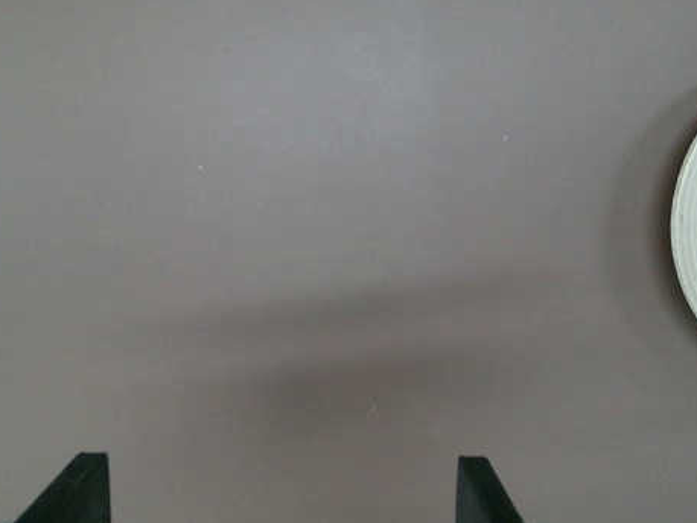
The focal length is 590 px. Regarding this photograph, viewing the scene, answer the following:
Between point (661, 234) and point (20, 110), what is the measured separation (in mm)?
601

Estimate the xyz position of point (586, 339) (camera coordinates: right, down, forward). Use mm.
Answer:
(222, 73, 560)

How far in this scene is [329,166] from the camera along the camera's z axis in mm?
533

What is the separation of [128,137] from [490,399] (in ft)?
1.372

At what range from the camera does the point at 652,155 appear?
1.756 ft

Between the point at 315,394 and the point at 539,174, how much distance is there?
0.291 metres

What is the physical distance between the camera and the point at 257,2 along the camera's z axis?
1.683 ft

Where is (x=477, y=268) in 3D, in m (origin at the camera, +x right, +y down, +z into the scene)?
(0.118, 0.006, 0.549)

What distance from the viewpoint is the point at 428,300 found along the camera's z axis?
1.813 ft

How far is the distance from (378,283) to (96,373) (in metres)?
0.288

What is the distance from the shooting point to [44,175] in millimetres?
537

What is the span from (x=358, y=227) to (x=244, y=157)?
0.122 metres

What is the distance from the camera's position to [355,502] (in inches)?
23.04

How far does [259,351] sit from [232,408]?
0.064 metres

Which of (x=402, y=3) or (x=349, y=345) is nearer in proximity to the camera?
(x=402, y=3)

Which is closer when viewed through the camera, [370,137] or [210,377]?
[370,137]

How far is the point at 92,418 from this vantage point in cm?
57.4

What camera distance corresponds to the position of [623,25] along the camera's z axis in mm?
518

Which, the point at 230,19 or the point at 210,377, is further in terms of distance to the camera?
the point at 210,377

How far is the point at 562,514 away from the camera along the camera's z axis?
0.587m

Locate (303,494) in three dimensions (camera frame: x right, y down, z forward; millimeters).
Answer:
(-45, 230, 584)
